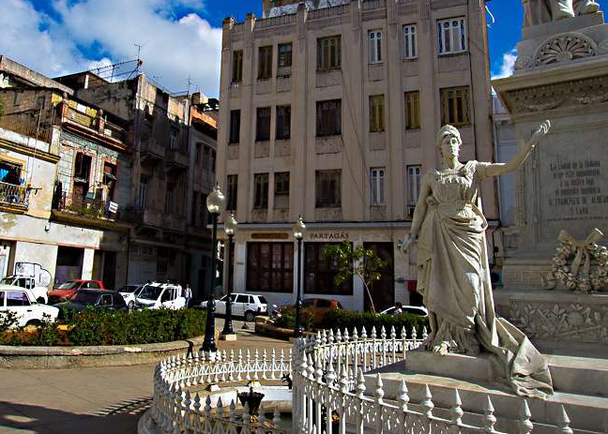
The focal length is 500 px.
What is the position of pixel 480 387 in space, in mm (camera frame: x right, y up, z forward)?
(1465, -1438, 4642)

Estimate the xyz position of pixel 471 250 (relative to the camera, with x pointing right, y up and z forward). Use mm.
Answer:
(1622, -316, 5297)

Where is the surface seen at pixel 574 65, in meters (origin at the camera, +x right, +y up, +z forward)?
(3.18, 1.84, 6.39)

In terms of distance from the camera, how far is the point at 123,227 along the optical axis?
94.8 ft

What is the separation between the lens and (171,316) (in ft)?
41.1

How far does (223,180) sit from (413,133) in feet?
35.1

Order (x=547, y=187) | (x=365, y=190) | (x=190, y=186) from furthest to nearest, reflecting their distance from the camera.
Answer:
(x=190, y=186) → (x=365, y=190) → (x=547, y=187)

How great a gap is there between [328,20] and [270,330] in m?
18.3

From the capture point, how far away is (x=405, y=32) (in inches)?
1074

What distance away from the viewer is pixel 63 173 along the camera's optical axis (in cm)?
2565

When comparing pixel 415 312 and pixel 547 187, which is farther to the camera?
pixel 415 312

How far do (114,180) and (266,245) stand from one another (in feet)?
33.2

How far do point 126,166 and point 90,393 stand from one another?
24.0 meters

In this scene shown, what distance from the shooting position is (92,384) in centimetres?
833

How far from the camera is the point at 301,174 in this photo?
2754 centimetres

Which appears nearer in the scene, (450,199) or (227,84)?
(450,199)

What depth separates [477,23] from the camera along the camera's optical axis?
26.2 meters

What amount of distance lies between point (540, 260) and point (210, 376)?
190 inches

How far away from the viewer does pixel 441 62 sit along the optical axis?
26.6m

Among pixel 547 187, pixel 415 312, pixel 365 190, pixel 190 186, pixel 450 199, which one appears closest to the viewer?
pixel 450 199

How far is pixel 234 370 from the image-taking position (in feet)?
26.7

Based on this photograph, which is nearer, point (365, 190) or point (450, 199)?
point (450, 199)

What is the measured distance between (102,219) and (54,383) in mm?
20716
